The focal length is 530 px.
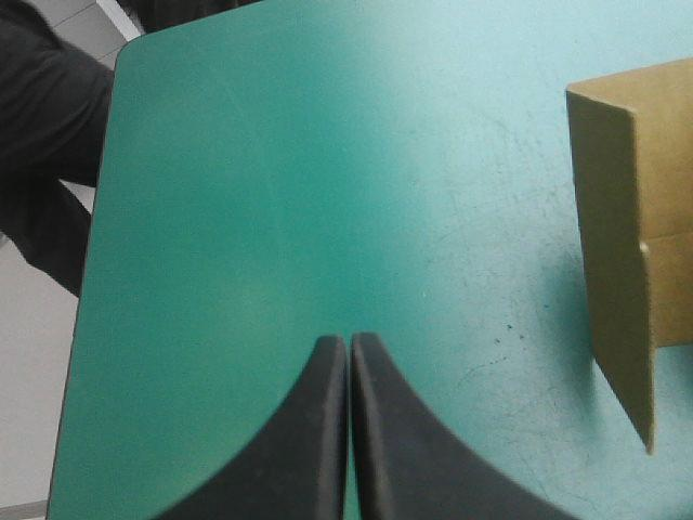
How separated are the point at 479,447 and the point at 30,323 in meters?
1.676

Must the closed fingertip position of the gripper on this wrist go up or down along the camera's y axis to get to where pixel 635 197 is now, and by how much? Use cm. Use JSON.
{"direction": "up", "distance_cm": 4.7}

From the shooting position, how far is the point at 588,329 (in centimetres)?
37.9

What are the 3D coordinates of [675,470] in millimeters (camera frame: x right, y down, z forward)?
(203, 145, 329)

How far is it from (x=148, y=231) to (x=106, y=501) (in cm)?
23.6

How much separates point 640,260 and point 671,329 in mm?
147

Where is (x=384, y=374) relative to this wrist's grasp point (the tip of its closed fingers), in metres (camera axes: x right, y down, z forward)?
(0.006, -0.006, -0.024)

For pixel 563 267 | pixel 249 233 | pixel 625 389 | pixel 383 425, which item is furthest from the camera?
pixel 249 233

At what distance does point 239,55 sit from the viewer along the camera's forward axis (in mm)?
610

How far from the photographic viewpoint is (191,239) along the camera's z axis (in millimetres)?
507

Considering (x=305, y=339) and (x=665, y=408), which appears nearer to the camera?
(x=665, y=408)

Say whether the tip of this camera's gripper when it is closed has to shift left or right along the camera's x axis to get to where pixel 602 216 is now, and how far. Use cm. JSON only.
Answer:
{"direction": "right", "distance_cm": 14.1}

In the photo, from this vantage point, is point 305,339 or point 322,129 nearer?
point 305,339

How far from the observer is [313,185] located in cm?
49.9

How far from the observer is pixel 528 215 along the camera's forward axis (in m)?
0.430

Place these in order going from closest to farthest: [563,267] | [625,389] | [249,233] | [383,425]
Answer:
[383,425] → [625,389] → [563,267] → [249,233]

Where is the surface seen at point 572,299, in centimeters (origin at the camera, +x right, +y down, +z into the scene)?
(16.7, 4.8, 39.1)

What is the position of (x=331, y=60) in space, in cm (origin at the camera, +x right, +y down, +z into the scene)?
(-1.1, -18.4, 56.8)

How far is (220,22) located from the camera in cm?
64.6

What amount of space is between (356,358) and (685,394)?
335mm

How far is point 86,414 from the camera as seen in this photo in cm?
45.1

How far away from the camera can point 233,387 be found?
1.402 ft

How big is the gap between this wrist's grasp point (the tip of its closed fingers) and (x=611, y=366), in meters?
0.277

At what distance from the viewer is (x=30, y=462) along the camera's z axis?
1.445 m

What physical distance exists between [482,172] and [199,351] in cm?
28.3

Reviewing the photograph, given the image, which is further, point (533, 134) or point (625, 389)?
point (533, 134)

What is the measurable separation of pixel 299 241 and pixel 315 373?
38.0 centimetres
